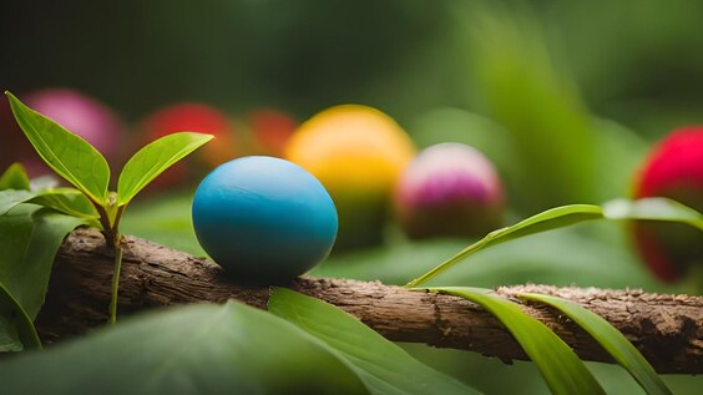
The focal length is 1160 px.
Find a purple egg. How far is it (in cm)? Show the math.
Position in the image: (449, 193)
Edge pixels: (395, 201), (502, 187)
Apparent span = sqrt((502 - 395)^2 + (201 - 187)^2) = 108 px
Real span: about 5.0 cm
Distance = focal length * real span / apparent span = 1160 * 5.0 / 108 = 53.7 cm
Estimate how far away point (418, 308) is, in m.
0.329
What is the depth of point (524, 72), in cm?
64.1
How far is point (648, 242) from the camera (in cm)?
47.8
